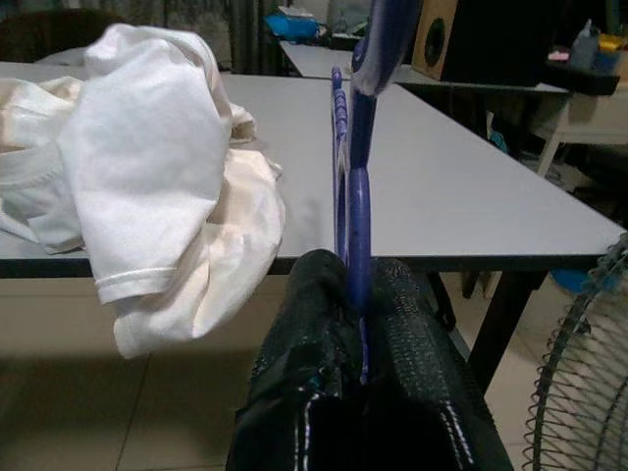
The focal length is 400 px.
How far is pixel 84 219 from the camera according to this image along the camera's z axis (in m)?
0.235

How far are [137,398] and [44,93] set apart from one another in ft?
2.732

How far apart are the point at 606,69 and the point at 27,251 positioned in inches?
50.78

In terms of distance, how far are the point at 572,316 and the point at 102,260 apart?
0.302 m

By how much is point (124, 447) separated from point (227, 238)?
0.820 metres

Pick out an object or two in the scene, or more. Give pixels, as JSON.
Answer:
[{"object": "hanger", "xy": [352, 186]}]

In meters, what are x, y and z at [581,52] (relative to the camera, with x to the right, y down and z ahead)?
(0.705, -0.470, 1.042)

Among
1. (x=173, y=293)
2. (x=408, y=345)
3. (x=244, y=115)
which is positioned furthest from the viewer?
(x=244, y=115)

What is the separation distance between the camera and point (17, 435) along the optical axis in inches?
33.93

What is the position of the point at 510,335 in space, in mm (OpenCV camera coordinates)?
(211, 110, 423)

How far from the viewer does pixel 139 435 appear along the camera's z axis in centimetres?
87.3

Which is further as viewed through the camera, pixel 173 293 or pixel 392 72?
pixel 173 293

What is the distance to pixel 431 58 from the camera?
103.0cm

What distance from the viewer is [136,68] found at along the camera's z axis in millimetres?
266

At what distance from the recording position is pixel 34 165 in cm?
26.5

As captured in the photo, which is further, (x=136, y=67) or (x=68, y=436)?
(x=68, y=436)

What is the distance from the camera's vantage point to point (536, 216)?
378mm

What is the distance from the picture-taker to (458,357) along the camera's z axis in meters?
0.063
